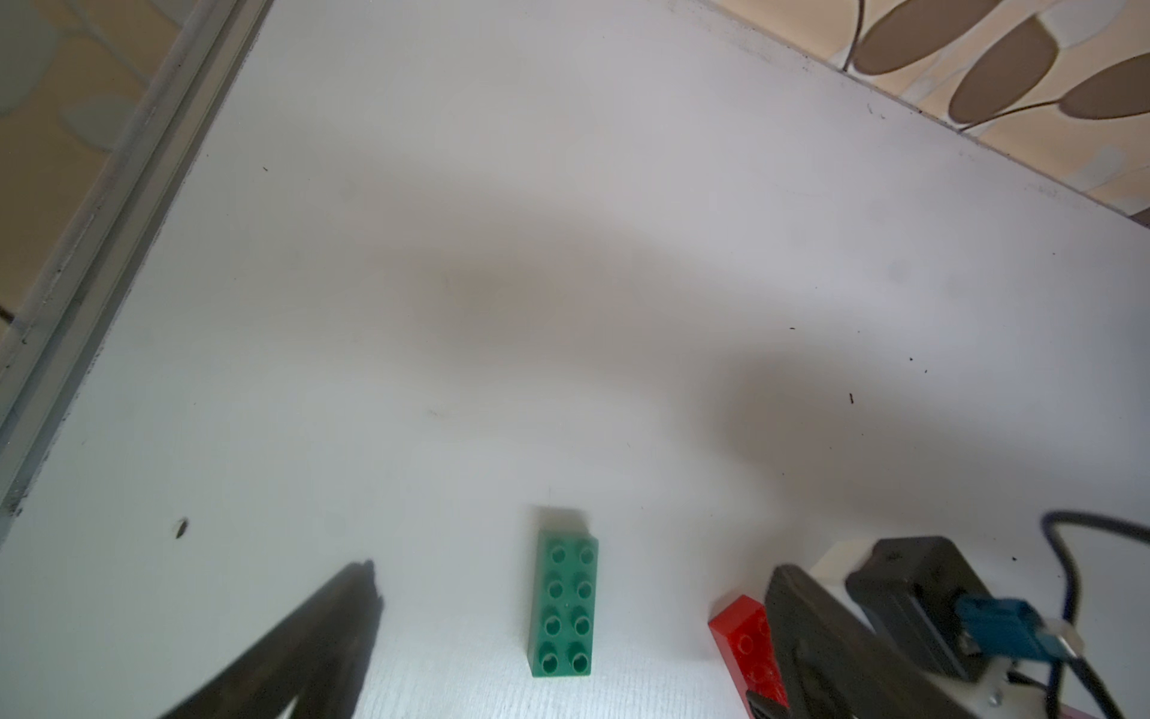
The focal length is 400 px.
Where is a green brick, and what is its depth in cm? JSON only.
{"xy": [565, 560], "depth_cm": 21.9}
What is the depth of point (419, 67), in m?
0.279
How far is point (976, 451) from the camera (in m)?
0.335
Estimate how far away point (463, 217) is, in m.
0.264
